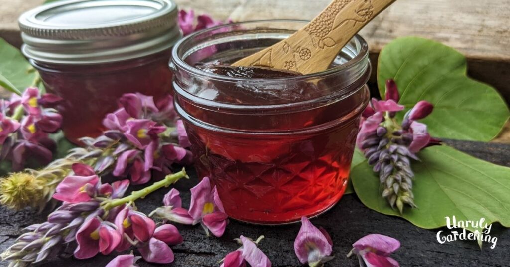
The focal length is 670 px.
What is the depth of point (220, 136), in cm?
23.9
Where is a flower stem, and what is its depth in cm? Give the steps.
Location: (145, 190)
Endpoints: (103, 207), (185, 173)
Span in pixels = √((185 - 103)² + (207 - 173)²) = 89 px
Physical span ≈ 3.3 cm
Distance = focal length · physical span / span in pixels = 670 · 3.3 / 89 = 24.8 cm
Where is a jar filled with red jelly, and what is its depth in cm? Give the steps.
Location: (270, 121)
Endpoints: (193, 34), (337, 201)
Span in pixels = √((337 - 193)² + (201 - 34)²) = 221 px
Physical span ≈ 8.0 cm
Distance = focal length · physical span / span in pixels = 670 · 8.0 / 221 = 24.3 cm
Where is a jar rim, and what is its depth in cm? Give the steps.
Location: (223, 77)
Endpoints: (172, 55), (366, 56)
Span in pixels = √((366 - 172)² + (56 - 55)²) = 194 px
Physical span ≈ 6.9 cm
Distance = focal length · physical span / span in pixels = 670 · 6.9 / 194 = 23.8 cm
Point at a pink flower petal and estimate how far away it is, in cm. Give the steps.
Location: (377, 244)
Endpoints: (354, 242), (400, 245)
Span in pixels = √((400 - 354)² + (245 - 242)²) = 46 px
Physical span ≈ 1.6 cm
Distance = focal length · physical span / span in pixels = 670 · 1.6 / 46 = 23.3 cm
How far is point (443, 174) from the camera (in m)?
0.265
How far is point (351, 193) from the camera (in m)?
0.266
